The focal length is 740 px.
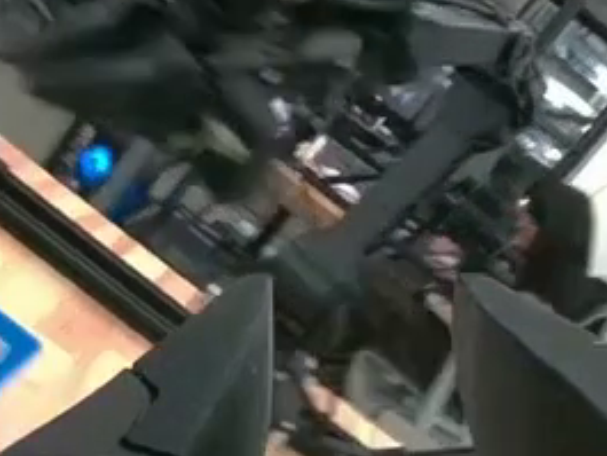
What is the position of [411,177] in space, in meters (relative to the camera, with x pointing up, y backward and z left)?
(0.048, -0.696, -0.101)

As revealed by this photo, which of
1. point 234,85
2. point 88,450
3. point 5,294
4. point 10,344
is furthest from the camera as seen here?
point 5,294

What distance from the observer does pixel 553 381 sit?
0.246 ft

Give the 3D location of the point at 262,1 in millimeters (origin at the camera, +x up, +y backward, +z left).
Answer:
(116, -373, 21)

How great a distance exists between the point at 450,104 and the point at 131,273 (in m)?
0.356

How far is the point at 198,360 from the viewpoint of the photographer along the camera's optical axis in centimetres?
7.7

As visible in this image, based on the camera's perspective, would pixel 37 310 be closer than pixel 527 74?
Yes

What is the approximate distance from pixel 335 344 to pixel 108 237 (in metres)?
0.295

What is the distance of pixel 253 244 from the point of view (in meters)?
3.164

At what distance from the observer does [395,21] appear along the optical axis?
1.481 feet

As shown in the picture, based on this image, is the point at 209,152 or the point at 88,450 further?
the point at 209,152

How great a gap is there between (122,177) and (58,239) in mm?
1310

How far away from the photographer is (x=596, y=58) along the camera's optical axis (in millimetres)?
4023

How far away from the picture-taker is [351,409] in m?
0.816

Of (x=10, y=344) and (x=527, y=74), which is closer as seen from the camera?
(x=10, y=344)

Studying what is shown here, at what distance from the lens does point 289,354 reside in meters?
0.718

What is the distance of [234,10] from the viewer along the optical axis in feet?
1.227

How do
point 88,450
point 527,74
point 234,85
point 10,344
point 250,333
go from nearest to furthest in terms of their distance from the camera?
point 88,450, point 250,333, point 234,85, point 10,344, point 527,74

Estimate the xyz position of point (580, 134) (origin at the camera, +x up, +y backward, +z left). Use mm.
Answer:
(514, -4026, -1510)

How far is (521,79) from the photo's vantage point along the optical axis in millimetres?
664

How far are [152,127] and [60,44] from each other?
6.1cm

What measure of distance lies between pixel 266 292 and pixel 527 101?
632 millimetres

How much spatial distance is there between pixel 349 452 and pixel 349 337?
116 millimetres
